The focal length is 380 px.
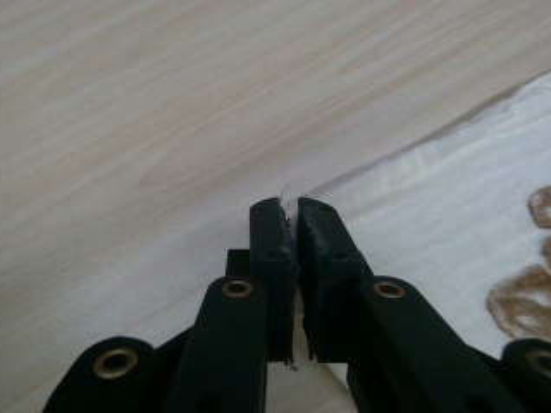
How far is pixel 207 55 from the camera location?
177mm

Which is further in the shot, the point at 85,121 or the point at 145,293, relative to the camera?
the point at 85,121

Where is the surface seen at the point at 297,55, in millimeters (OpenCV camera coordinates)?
(10, -71, 176)

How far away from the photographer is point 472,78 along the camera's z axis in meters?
0.167

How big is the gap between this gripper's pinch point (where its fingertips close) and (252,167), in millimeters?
46

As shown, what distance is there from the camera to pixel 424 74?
0.169m

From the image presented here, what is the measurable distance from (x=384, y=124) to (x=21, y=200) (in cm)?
15.4

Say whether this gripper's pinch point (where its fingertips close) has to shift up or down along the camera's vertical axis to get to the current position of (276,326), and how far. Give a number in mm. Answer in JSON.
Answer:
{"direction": "down", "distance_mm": 18}

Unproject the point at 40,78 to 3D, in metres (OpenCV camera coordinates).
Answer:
(-0.114, -0.062, 0.175)

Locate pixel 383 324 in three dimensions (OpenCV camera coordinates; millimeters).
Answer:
(18, 20, 65)

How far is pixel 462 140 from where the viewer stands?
0.155m

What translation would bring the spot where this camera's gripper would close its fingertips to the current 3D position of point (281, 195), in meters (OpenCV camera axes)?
(-0.002, -0.012, 0.033)

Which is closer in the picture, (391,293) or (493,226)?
(391,293)

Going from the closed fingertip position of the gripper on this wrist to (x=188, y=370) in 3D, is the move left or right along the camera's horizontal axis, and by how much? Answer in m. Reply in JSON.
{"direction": "left", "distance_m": 0.016}

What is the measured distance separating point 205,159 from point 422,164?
0.087 m

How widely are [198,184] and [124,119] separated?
4.9 cm

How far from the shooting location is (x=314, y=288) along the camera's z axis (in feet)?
0.282

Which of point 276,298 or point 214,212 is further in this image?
point 214,212

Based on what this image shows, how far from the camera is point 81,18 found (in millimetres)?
191

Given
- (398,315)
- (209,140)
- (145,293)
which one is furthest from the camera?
(209,140)

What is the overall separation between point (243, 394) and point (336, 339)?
0.039m

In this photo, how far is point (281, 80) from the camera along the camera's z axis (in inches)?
6.69

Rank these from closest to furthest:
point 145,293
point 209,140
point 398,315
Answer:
point 398,315, point 145,293, point 209,140

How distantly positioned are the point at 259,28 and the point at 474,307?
153 mm

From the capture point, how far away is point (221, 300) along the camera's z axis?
0.070m

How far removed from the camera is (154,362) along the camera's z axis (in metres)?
0.057

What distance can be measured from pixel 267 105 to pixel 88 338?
0.116m
